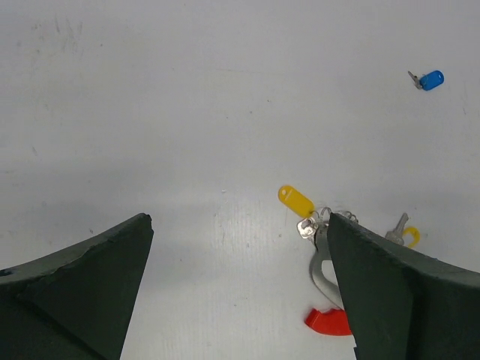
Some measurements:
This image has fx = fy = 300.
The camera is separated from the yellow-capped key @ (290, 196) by 34 cm.
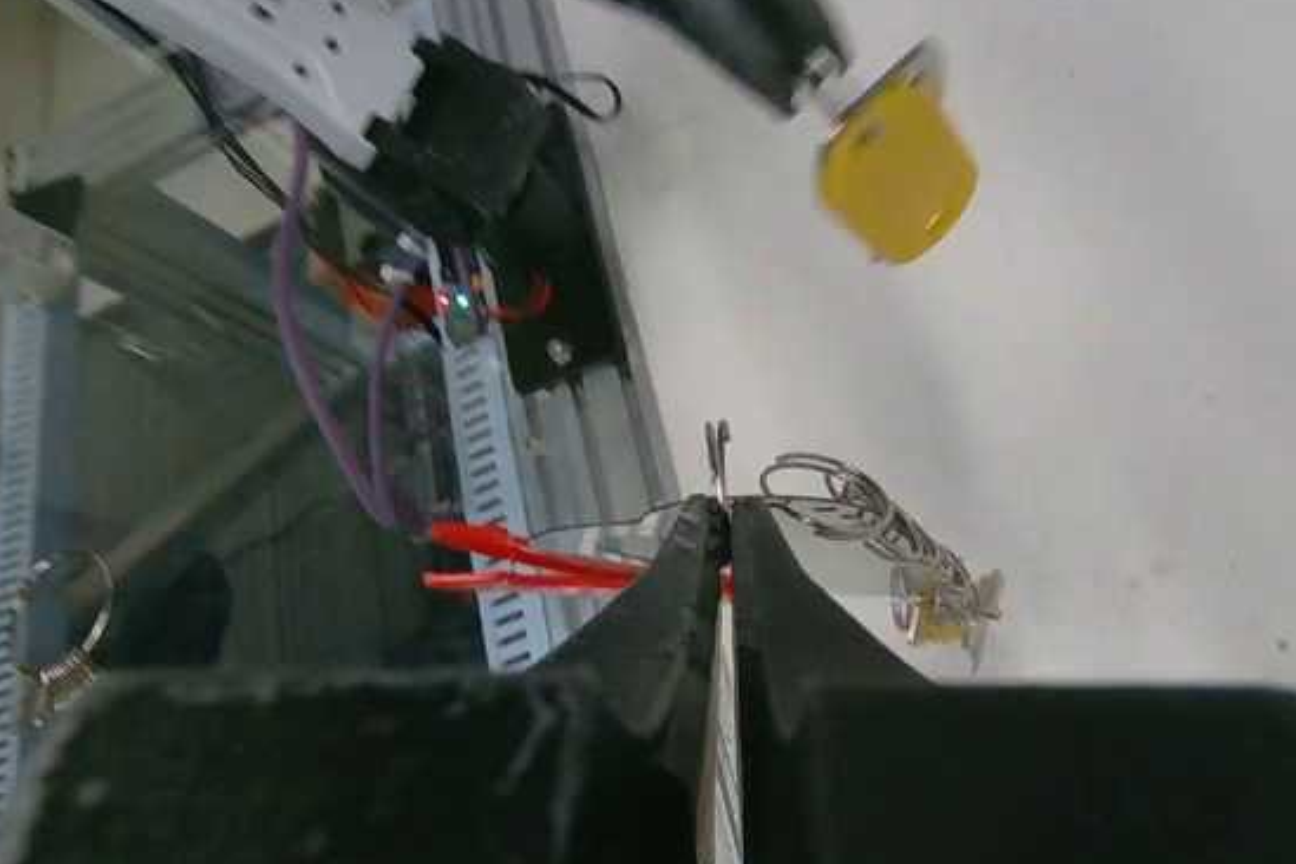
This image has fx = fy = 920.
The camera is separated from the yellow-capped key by 13 cm.
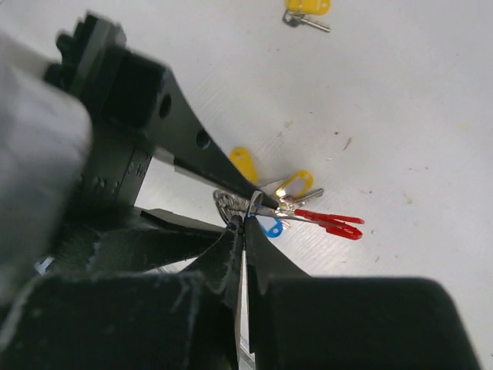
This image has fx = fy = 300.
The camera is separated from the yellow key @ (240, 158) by 33 cm.
